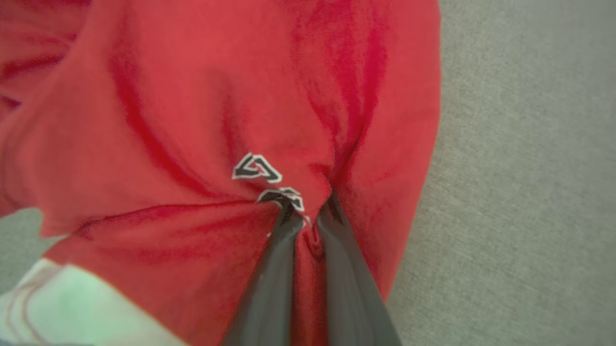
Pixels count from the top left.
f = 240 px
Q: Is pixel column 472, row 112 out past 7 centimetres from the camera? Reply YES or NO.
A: YES
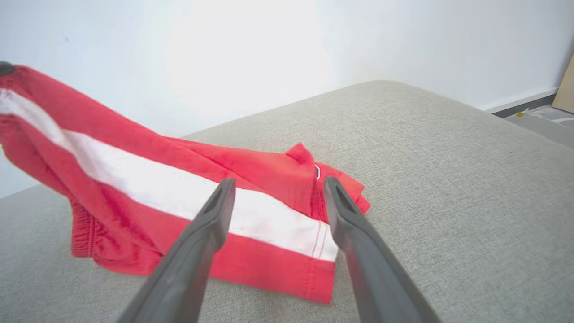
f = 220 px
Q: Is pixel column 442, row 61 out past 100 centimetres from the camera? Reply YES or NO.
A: NO
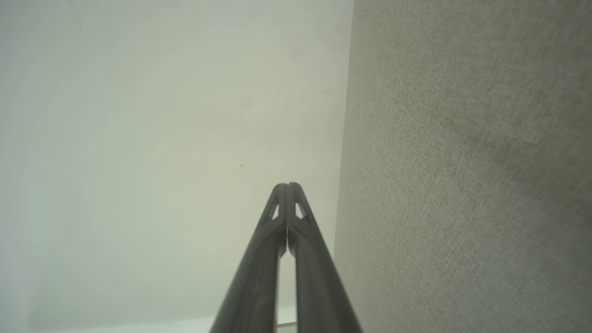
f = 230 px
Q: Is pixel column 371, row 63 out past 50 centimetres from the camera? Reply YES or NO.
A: NO
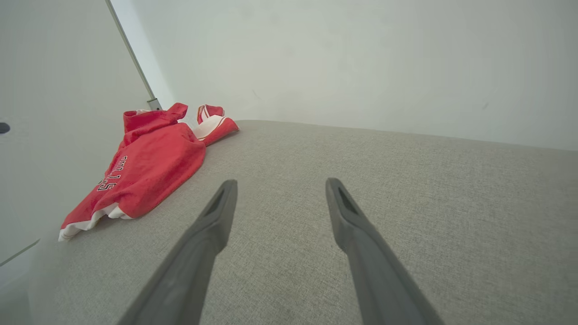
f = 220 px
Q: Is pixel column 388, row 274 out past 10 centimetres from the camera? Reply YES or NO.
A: NO
